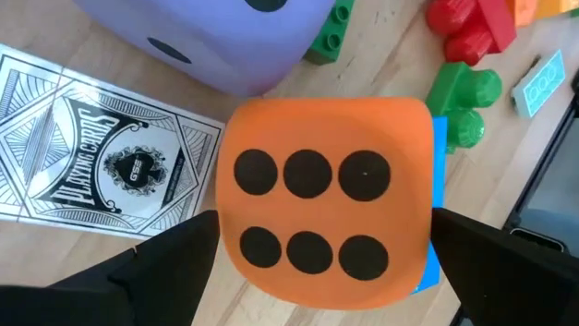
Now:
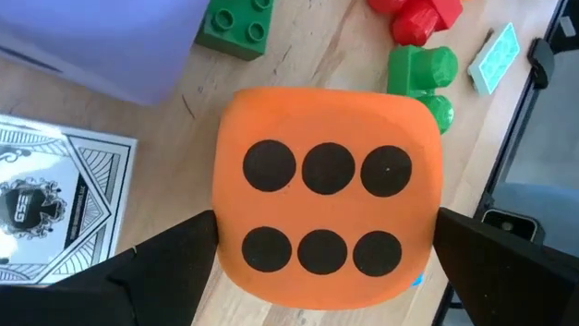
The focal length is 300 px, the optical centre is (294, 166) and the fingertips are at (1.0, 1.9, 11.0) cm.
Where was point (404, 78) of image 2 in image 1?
[444, 94]
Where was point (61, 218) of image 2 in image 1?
[162, 182]
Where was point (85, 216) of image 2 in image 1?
[179, 183]
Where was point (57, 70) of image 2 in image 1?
[186, 61]
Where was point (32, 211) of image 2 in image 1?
[143, 173]
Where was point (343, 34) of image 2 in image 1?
[402, 49]
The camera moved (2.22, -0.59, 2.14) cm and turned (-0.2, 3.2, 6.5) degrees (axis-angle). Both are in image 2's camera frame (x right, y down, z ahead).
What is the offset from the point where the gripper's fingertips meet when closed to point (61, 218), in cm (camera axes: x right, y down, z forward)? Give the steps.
In image 1: (162, 182)
Lens distortion: small
Corrected for the turn = (162, 182) rotated by (0.2, -3.2, -6.5) degrees = (144, 198)
Parallax in x = 144 - 61 = 83 px
Pixels from centre = 144 - 294 = -150 px
Depth = (focal length * move right - pixels from centre * move ahead) / parallax = (300 * 2.22 - (-150) * 2.14) / 83 = (666 - (-321)) / 83 = 987 / 83 = 11.9 cm
Right of the camera ≈ -9.4 cm
Down from the camera ≈ 2.1 cm
From the fingertips = (right, down, depth) - fingertips = (-9.4, 2.1, 11.9) - (1.0, 1.9, 11.0) = (-10.4, 0.2, 0.9) cm
Between the fingers? no
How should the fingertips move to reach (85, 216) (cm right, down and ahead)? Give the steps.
In image 1: (179, 183)
Lens distortion: small
Corrected for the turn = (179, 183) rotated by (0.2, -3.2, -6.5) degrees = (162, 197)
Parallax in x = 162 - 85 = 77 px
Pixels from centre = 162 - 294 = -132 px
Depth = (focal length * move right - pixels from centre * move ahead) / parallax = (300 * 2.22 - (-132) * 2.14) / 77 = (666 - (-282.48)) / 77 = 948.48 / 77 = 12.3 cm
Right of the camera = (x - centre x) * depth / focal length = (85 - 294) * 12.3 / 300 = -8.6 cm
Down from the camera = (y - centre y) * depth / focal length = (216 - 166) * 12.3 / 300 = 2.0 cm
From the fingertips = (right, down, depth) - fingertips = (-8.6, 2.0, 12.3) - (1.0, 1.9, 11.0) = (-9.6, 0.1, 1.3) cm
Between the fingers? no
